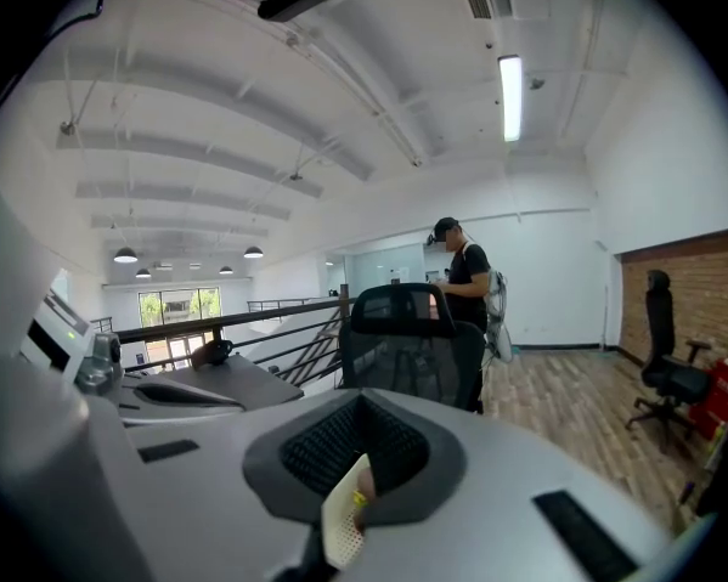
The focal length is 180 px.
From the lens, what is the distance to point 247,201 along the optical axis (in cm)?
392.4

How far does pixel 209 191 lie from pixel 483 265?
16.801ft

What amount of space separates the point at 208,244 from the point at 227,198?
2367 millimetres

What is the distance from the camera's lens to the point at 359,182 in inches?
143.74

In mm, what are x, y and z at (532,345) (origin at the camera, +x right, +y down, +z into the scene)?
(2576, 813, 2135)

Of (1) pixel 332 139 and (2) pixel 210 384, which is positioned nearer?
(2) pixel 210 384

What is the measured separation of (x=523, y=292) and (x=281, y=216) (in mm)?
5797

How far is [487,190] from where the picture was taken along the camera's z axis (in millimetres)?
2362

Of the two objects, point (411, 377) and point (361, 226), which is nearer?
point (411, 377)

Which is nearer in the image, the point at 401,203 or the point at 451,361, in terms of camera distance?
the point at 451,361

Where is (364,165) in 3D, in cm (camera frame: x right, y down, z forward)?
(0.0, -246.5, 322.5)

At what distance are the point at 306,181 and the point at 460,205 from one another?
10.494 feet

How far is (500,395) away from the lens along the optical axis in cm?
138.7

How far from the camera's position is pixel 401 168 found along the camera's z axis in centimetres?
310.9

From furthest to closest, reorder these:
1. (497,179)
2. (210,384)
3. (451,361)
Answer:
1. (497,179)
2. (210,384)
3. (451,361)

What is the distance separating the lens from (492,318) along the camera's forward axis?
1230 mm

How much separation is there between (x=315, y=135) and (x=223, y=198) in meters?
2.821

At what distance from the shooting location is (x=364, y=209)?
368.4 cm

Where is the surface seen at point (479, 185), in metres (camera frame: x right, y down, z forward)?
(1.836, -1.703, 2.428)

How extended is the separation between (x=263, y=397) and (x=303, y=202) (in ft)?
16.286

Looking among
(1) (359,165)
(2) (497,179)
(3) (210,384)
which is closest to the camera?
(3) (210,384)

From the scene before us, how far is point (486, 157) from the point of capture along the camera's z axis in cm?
227.2

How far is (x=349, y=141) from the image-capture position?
2.522m
